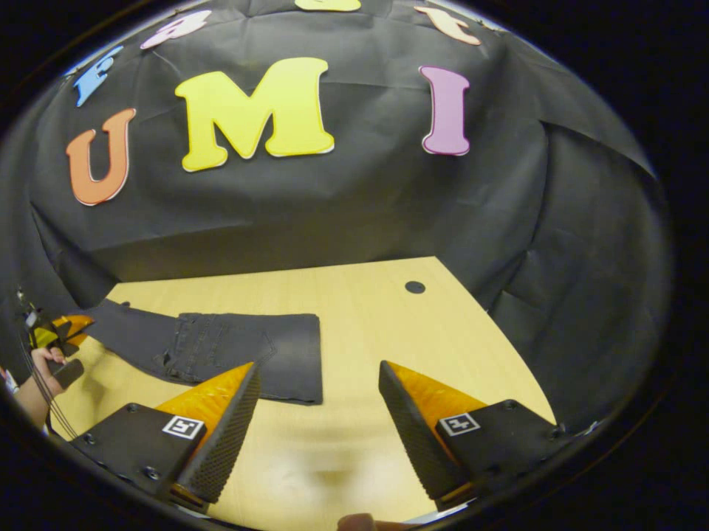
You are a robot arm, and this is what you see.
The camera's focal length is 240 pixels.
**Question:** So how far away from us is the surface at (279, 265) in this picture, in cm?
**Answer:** 67.9 centimeters

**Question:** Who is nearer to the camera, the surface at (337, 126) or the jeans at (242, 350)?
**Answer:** the jeans at (242, 350)

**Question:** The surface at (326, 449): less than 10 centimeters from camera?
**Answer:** no

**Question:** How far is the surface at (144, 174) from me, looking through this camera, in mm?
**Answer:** 393 millimeters

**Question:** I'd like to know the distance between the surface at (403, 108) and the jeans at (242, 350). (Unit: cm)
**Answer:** 70.2 centimeters

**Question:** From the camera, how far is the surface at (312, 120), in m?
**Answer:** 0.438 meters

